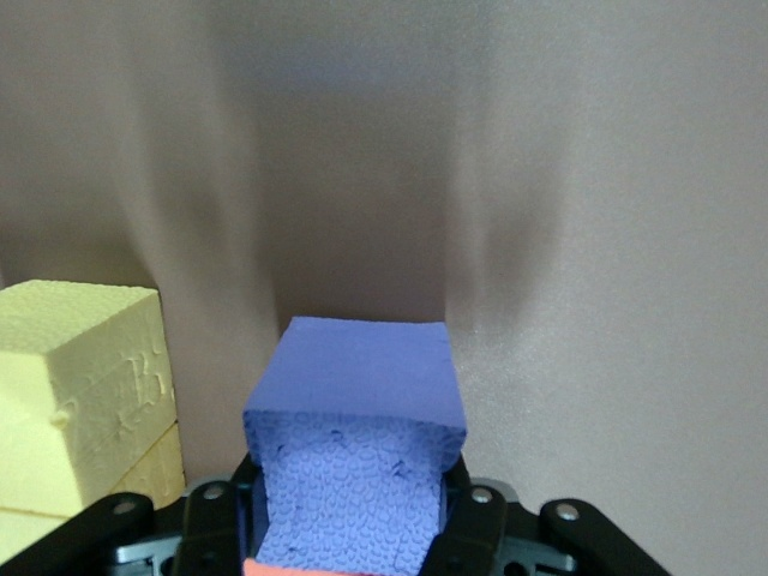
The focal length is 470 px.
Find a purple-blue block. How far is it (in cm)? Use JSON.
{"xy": [355, 429], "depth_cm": 12.2}
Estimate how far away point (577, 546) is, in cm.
9.5
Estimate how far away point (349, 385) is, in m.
0.133
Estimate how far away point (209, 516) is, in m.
0.103
